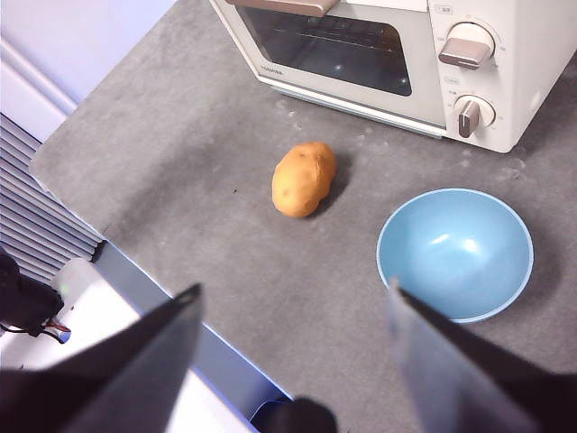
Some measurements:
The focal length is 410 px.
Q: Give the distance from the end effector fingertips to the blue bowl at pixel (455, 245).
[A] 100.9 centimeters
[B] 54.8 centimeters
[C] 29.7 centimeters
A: C
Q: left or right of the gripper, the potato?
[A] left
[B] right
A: B
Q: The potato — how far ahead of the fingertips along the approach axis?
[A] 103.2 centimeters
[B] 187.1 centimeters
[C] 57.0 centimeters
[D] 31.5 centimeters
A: D
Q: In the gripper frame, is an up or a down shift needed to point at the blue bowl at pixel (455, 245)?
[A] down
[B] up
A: A
